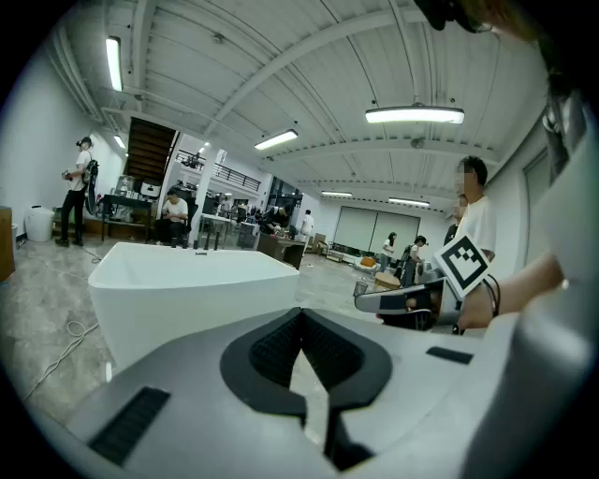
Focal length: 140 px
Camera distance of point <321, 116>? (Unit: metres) 1.93 m.
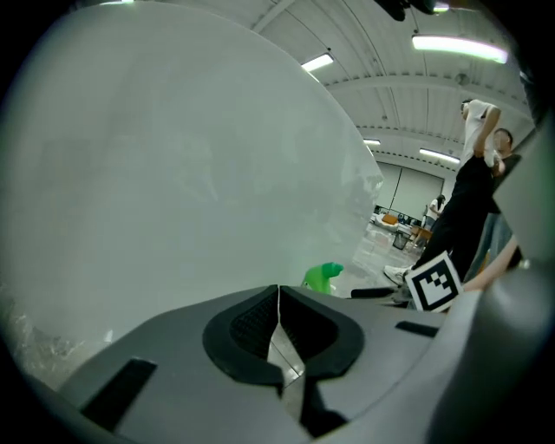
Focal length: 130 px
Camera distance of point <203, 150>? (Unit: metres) 0.13 m.
